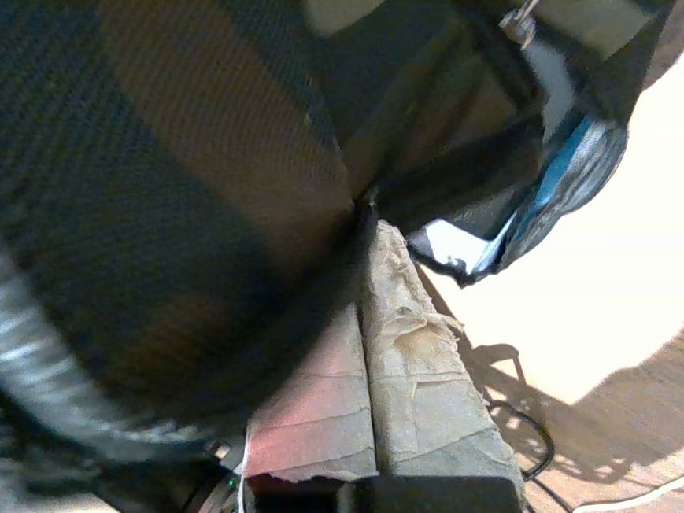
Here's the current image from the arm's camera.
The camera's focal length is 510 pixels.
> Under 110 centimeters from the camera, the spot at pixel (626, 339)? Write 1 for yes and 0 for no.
1
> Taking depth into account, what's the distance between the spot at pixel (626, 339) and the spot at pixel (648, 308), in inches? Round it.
2 inches
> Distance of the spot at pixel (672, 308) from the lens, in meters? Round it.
0.49 meters
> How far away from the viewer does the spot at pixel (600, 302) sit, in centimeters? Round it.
52 centimeters
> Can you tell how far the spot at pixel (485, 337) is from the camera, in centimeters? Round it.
65 centimeters
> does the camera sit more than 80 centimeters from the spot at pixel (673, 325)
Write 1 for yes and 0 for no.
0
